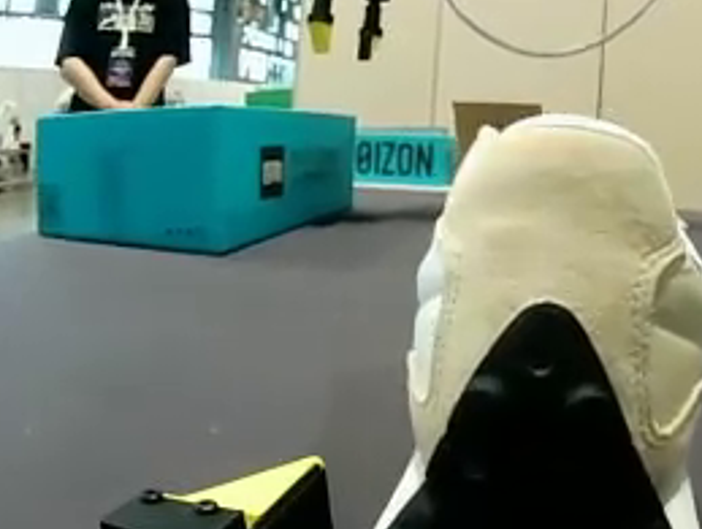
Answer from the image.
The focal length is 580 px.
Say whether the point at [508, 20] is located less than 4.6 feet from the camera that shot this. Answer in JSON. Answer: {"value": false}
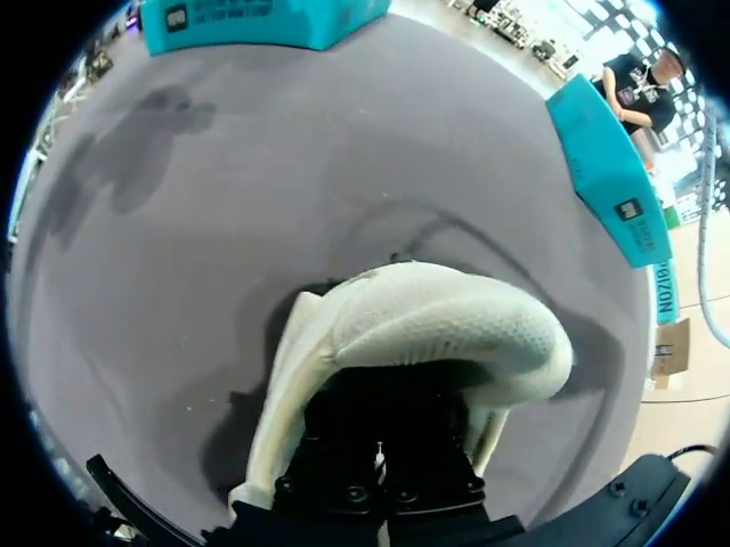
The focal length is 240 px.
Say whether the point at [262, 248] is located less than 0.2 feet from the camera that shot this. Answer in JSON. Answer: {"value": false}
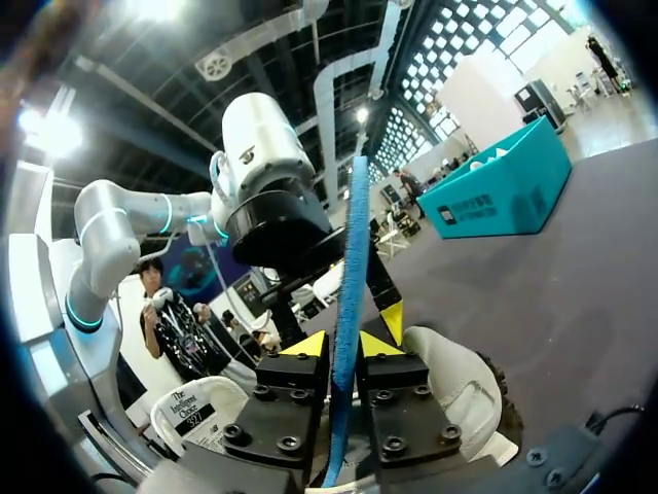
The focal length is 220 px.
Say whether the point at [419, 368] is located less than 0.1 feet from the camera that shot this. Answer in JSON. Answer: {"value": false}
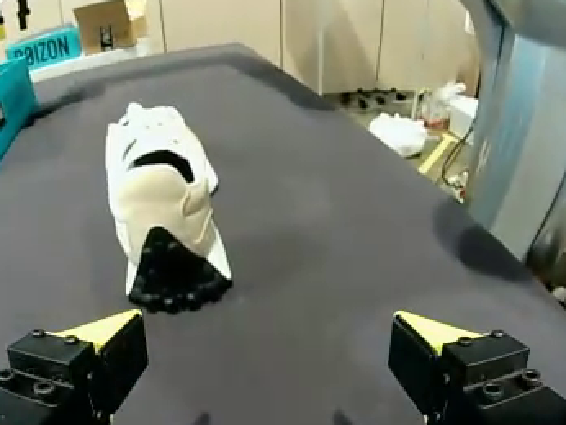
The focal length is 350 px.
Say whether the point at [290, 229] is located less than 2 feet from the camera that shot this. Answer in JSON. Answer: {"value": true}
